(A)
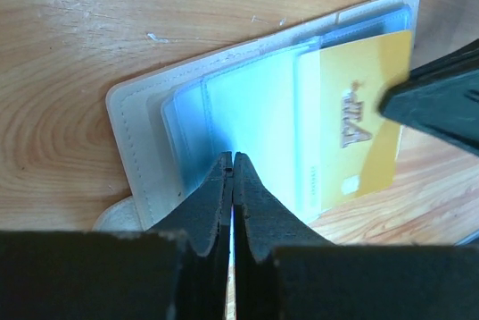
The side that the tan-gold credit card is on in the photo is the right.
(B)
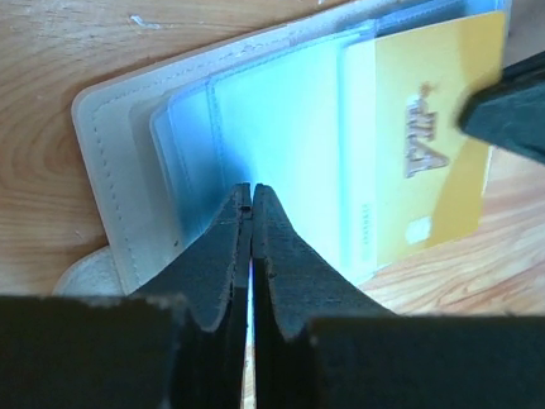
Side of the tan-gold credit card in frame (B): right.
